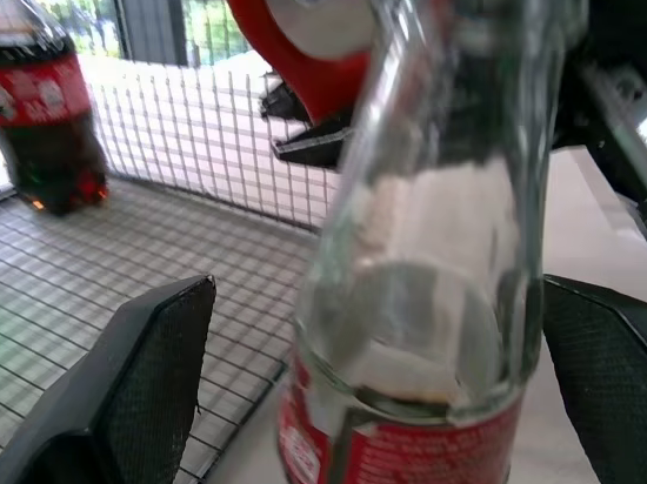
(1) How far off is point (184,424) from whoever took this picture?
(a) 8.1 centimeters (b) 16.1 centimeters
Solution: (a) 8.1 centimeters
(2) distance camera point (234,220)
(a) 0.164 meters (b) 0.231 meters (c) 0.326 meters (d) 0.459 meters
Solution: (c) 0.326 meters
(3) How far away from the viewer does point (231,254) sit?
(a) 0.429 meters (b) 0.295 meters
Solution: (b) 0.295 meters
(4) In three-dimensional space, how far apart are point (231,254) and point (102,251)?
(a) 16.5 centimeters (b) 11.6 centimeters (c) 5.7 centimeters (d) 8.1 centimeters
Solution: (d) 8.1 centimeters
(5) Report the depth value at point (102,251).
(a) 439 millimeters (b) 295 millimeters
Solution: (b) 295 millimeters
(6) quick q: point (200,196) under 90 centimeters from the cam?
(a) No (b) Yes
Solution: (b) Yes
